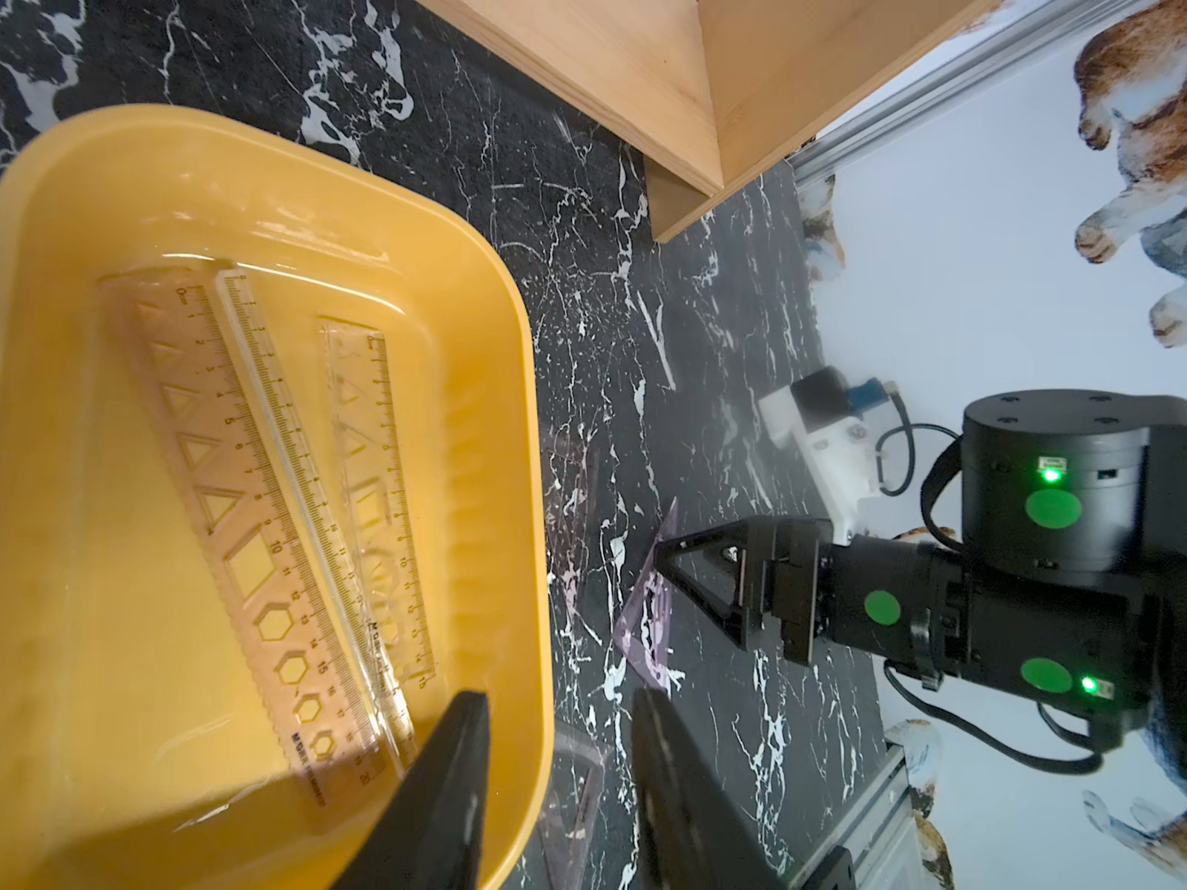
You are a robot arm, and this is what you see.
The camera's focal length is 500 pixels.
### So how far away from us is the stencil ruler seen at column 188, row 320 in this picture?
19.1 cm

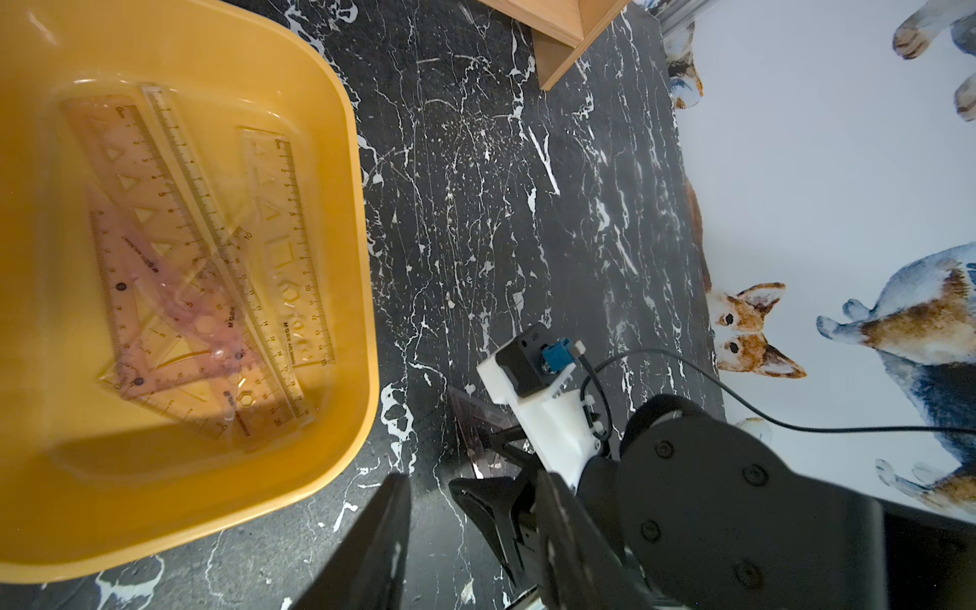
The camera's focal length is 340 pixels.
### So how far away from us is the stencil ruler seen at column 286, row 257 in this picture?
23.5 cm

